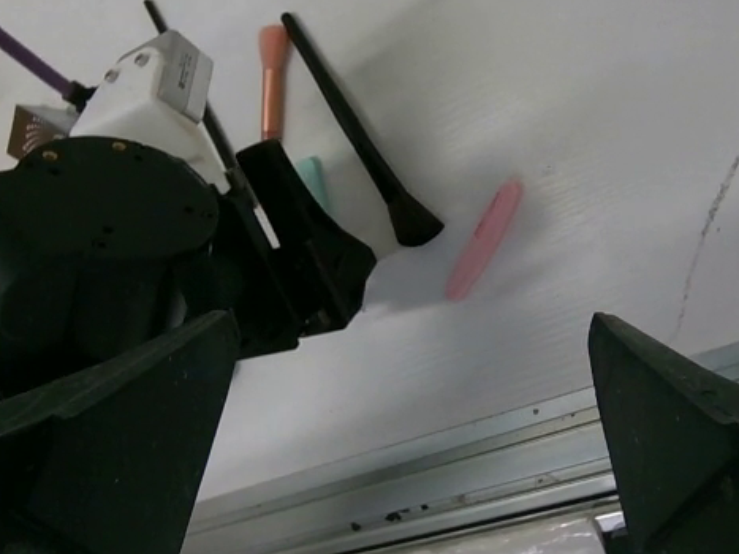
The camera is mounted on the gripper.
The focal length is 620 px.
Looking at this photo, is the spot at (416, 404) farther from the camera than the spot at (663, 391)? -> Yes.
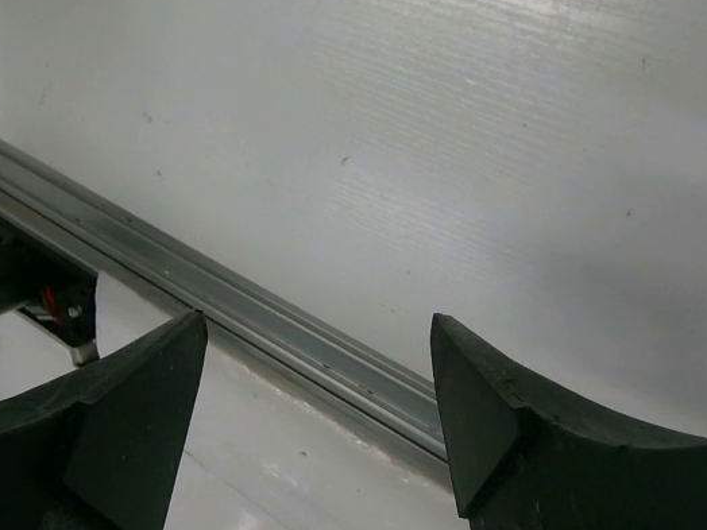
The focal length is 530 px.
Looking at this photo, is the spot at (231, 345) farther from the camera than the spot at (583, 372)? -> Yes.
